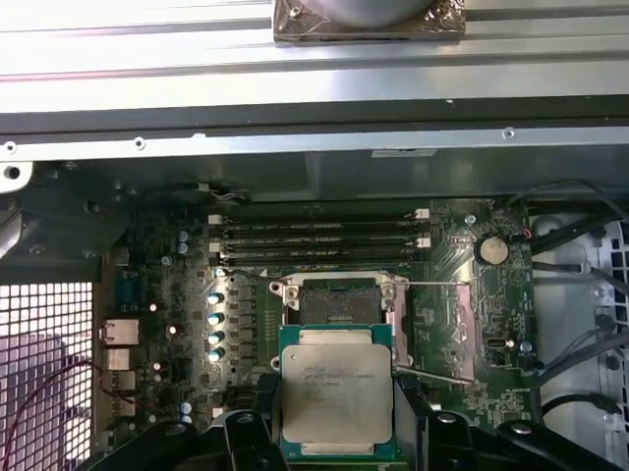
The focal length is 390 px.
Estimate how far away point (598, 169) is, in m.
0.22
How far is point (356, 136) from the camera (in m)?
0.14
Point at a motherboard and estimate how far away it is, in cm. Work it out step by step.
Pixel: (217, 277)
Opposite edges: (112, 315), (534, 315)
Size in the image = 534 - 112 = 422 px
Physical size ≈ 30.2 cm
Distance from the camera = focal length × physical size / size in the image = 390 × 30.2 / 422 = 27.9 cm
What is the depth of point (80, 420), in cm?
24.0
